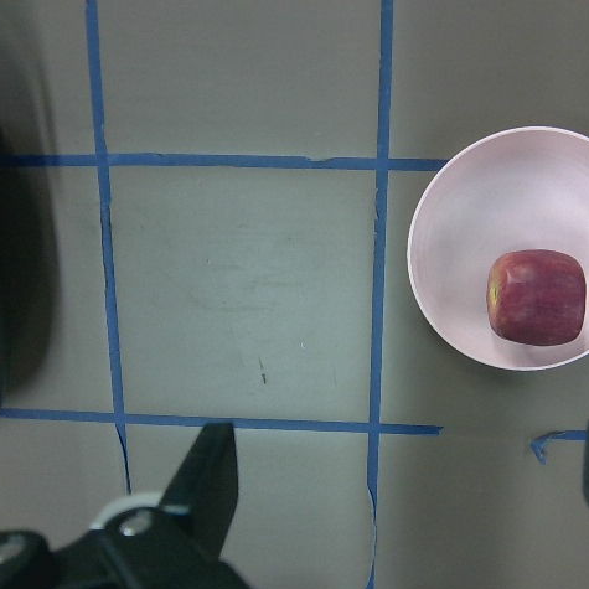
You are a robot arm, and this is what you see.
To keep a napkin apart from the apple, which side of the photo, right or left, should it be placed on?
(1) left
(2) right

1

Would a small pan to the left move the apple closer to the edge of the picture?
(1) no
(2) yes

2

